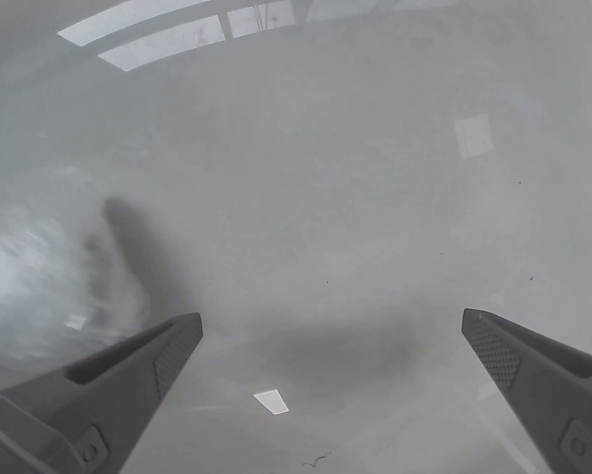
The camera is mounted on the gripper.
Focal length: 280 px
### Depth reading at point (104, 136)? I need it in cm.
11.4cm

### Along the viewing direction, how far away is point (224, 115)? I need it in cm.
11.8cm

### Can you tell how far point (243, 168) is from the camera? I need it in cm.
12.6cm

### the depth at point (251, 231)? I need it in cm.
13.6cm

